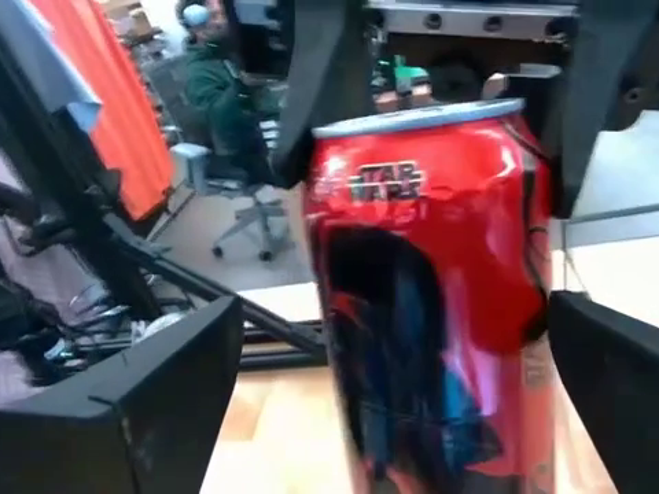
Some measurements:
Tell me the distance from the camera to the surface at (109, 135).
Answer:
265.8 centimeters
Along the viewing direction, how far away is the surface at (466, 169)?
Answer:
8.1 centimeters
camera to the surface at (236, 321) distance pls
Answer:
10.2 centimeters
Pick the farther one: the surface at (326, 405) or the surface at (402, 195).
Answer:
The surface at (326, 405)
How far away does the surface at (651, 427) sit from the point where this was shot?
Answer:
7.2 centimeters
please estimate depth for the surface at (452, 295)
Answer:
8.6 centimeters
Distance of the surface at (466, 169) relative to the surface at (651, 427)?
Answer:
5.4 centimeters
